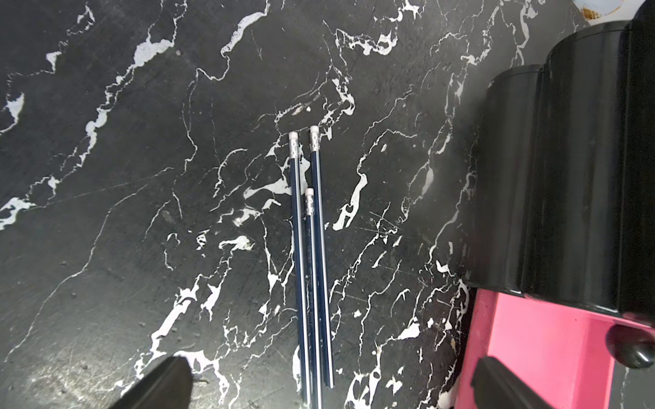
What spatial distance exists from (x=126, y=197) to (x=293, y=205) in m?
0.11

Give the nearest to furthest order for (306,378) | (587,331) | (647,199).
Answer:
(647,199) < (306,378) < (587,331)

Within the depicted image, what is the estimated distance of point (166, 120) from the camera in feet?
0.67

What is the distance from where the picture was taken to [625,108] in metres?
0.19

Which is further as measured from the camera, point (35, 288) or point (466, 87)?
point (466, 87)

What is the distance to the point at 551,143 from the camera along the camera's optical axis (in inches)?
8.83

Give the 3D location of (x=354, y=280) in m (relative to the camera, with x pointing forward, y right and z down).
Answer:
(0.243, 0.022, 0.058)

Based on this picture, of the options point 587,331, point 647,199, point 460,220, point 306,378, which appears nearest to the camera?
point 647,199

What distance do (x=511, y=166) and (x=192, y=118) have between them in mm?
252

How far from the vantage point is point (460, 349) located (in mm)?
276

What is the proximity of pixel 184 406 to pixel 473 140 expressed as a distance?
31.3cm

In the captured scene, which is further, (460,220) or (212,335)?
(460,220)

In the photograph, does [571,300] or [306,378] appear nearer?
[571,300]

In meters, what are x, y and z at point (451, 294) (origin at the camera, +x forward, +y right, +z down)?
(0.278, 0.117, 0.079)

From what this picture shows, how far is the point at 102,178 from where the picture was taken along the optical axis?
7.44 inches

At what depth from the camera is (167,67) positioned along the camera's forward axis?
0.21m

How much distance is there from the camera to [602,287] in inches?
6.84

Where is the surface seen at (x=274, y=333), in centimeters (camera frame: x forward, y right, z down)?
(21.7, -3.8, 8.8)

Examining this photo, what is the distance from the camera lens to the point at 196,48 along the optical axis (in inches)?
8.49

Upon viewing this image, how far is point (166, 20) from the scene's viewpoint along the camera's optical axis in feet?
0.69

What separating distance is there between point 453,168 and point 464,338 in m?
0.15

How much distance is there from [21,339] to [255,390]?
0.447 ft

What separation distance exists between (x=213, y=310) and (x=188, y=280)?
0.03 m
